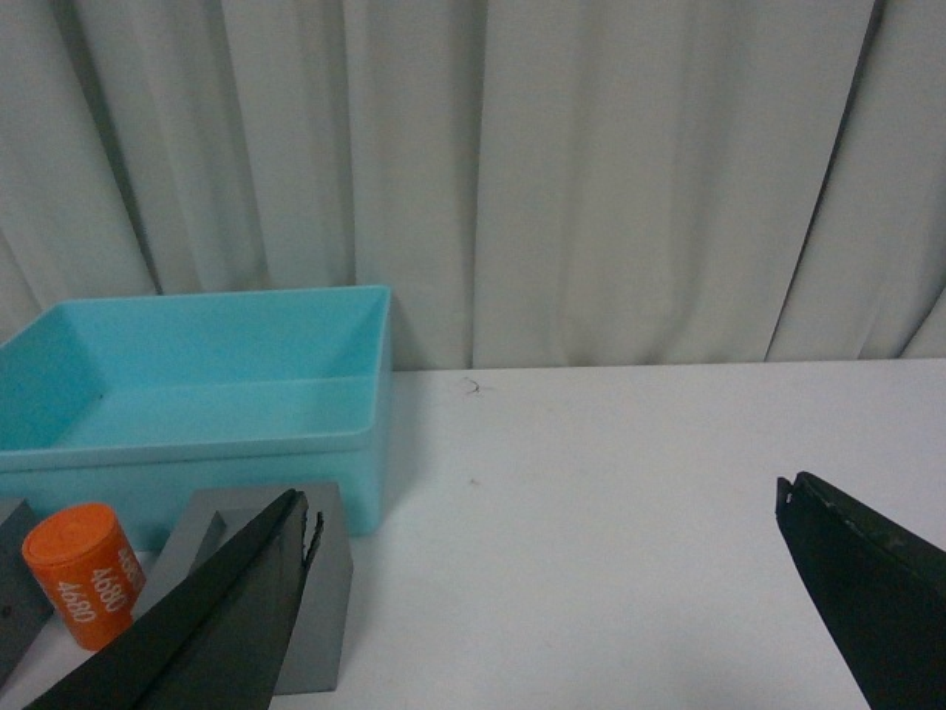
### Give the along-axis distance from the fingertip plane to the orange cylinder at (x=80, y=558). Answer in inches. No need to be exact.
6

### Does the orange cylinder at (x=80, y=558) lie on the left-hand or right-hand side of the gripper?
left

